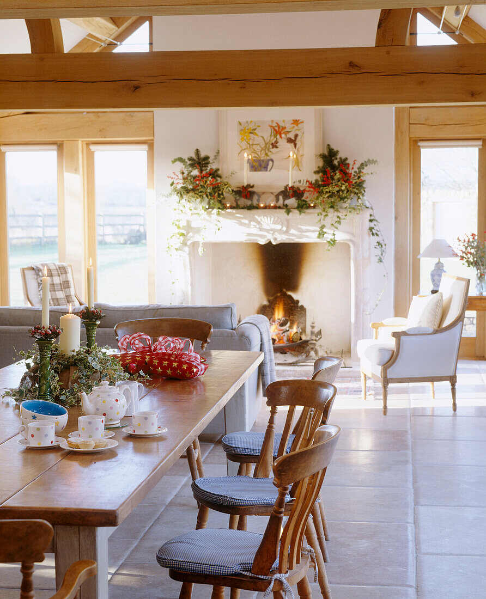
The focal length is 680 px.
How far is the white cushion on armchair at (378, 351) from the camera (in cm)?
522.3
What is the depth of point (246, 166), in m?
7.05
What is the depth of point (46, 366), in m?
2.30
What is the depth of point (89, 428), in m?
1.89
